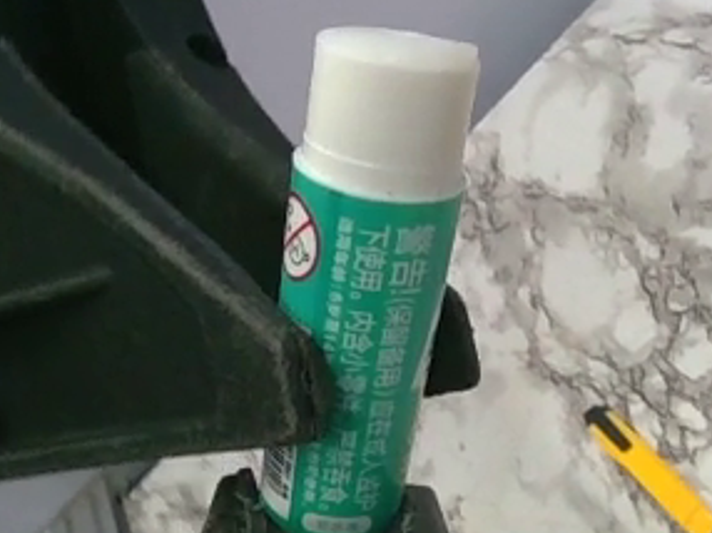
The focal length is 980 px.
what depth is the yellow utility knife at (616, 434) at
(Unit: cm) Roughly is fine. Roughly 48 cm.
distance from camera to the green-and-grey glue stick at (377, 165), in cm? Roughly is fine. Estimated at 10 cm.
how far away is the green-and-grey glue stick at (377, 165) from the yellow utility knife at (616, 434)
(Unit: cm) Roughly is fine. That's roughly 40 cm.
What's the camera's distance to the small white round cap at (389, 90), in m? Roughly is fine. 0.10 m.
